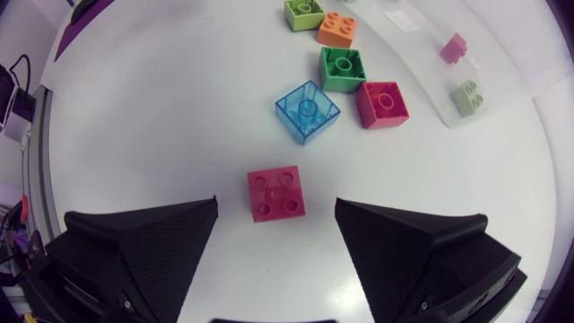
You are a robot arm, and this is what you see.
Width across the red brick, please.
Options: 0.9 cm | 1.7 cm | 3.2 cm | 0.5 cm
3.2 cm
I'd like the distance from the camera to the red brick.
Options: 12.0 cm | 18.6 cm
12.0 cm
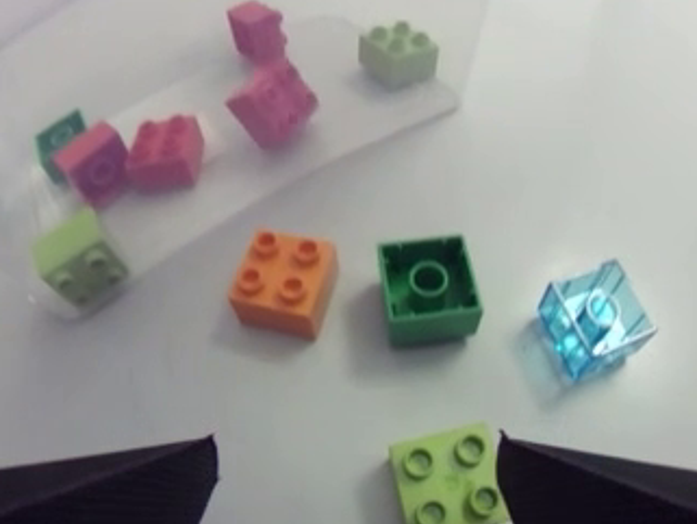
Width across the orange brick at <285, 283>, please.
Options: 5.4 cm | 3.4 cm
3.4 cm
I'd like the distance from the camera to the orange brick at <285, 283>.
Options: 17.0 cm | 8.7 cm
17.0 cm
